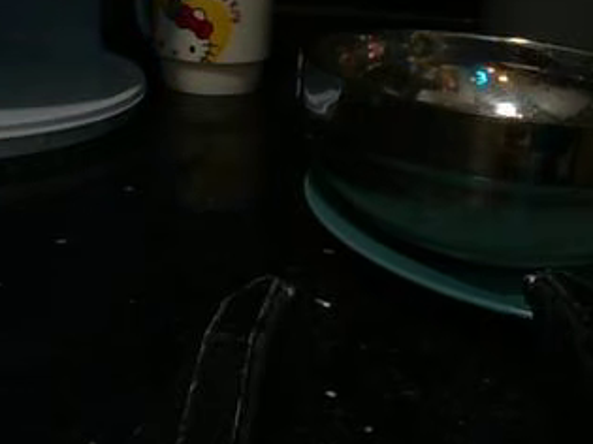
In camera coordinates, point x=516, y=170 has a depth of 24.8 cm.
In camera coordinates, point x=584, y=222 has a depth of 26.0 cm.
In camera coordinates, point x=191, y=239 has a depth of 32.4 cm.
In camera coordinates, point x=245, y=202 has a depth of 36.2 cm.
In camera coordinates, point x=422, y=407 has a depth of 22.7 cm.
